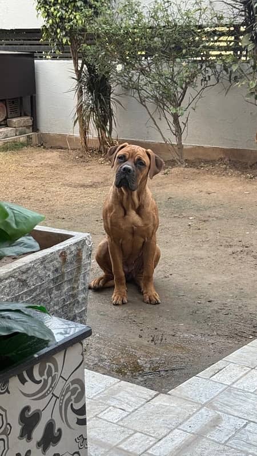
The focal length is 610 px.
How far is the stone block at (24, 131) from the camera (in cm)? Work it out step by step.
Edges: (15, 132), (32, 129)
Physical span ≈ 32.0 cm
Span in pixels = √((32 - 15)² + (132 - 129)²) = 17 px
Depth = focal length × physical span / span in pixels = 610 × 32.0 / 17 = 1148.2 cm
